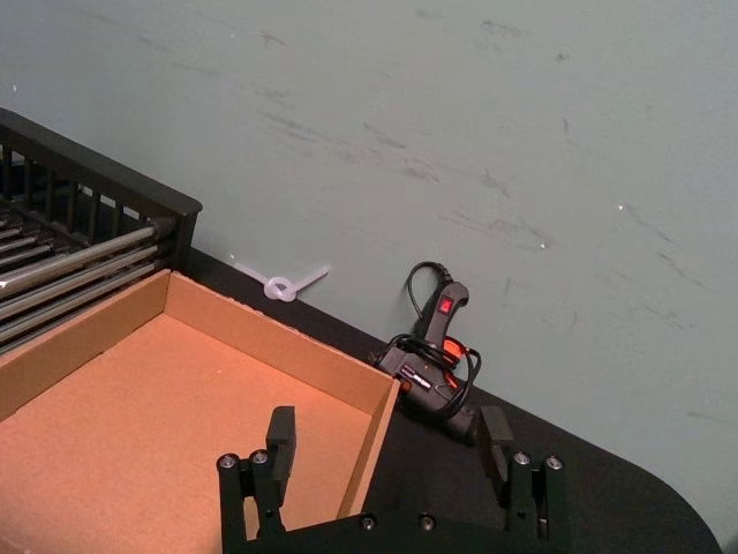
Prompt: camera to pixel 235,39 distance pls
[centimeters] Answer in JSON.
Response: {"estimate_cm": 38.7}

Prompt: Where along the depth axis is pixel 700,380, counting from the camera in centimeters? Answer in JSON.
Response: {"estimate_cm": 36.7}

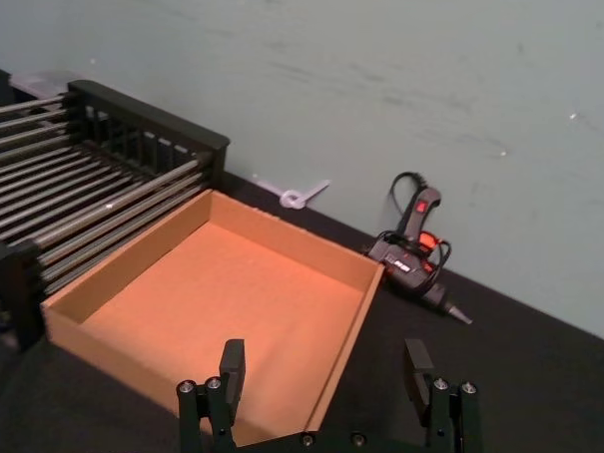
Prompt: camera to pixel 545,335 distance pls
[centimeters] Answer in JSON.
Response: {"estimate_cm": 39.9}

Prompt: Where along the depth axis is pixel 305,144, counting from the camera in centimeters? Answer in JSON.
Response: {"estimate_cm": 47.2}

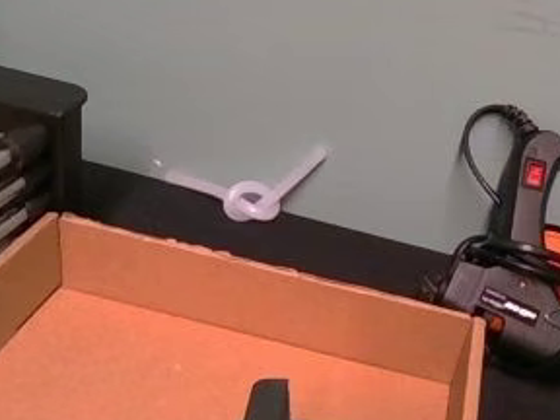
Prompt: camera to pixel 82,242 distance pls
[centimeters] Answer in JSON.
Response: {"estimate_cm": 36.8}

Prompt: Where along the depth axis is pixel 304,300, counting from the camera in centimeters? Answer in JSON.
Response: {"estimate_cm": 34.6}

